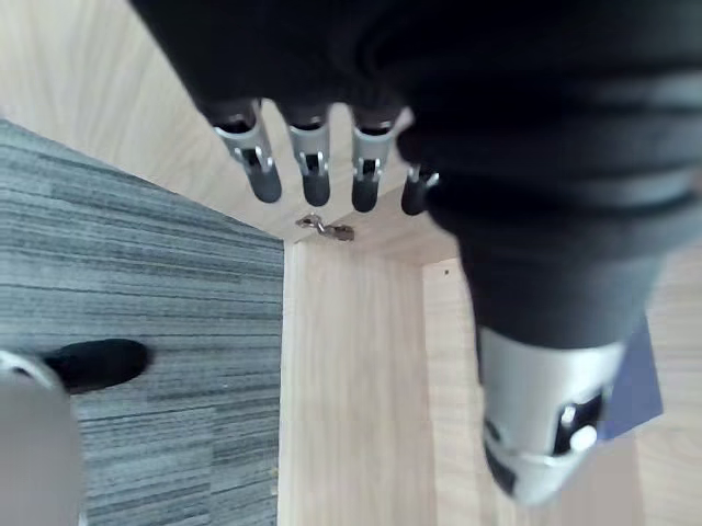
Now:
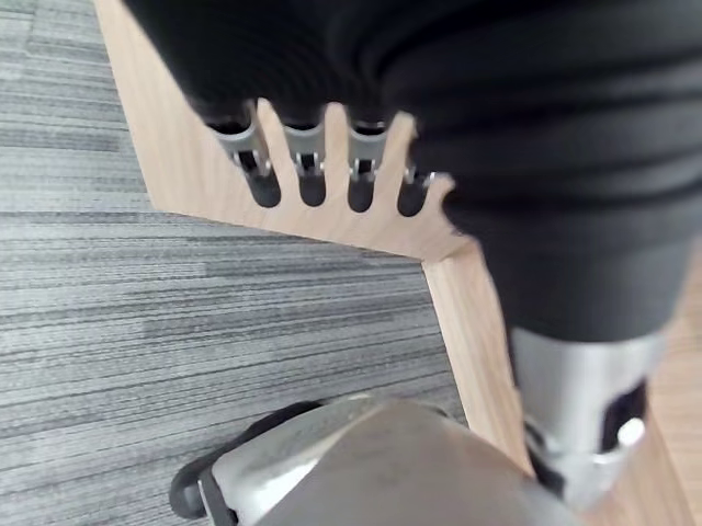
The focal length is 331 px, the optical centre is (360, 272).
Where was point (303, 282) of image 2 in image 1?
[155, 228]
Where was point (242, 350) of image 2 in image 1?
[72, 275]
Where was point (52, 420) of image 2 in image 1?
out of view
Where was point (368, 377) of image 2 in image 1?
[198, 325]
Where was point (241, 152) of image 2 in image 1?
on the gripper
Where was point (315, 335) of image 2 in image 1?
[154, 279]
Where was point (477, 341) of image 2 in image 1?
[304, 315]
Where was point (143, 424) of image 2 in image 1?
out of view
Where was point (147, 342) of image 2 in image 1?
out of view
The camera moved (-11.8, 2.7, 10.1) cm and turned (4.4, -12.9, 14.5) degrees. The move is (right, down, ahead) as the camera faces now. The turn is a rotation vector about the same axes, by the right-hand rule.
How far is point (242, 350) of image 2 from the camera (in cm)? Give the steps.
Match in image 1: (72, 275)
Lens distortion: small
With the camera's turn undone = (72, 275) rotated by (-4.4, 12.9, -14.5) degrees = (191, 352)
Disparity in x = 191 - 242 = -51 px
Pixels from centre = 191 - 360 = -169 px
Depth = (focal length · move right - pixels from centre · move ahead) / disparity = (331 · (-11.8) - (-169) · 10.1) / (-51) = (-3905.8 - (-1706.9)) / (-51) = -2198.9 / (-51) = 43.1 cm
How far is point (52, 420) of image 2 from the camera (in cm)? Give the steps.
Match in image 1: out of view, so can't triangulate
Estimated depth ≈ 34.2 cm
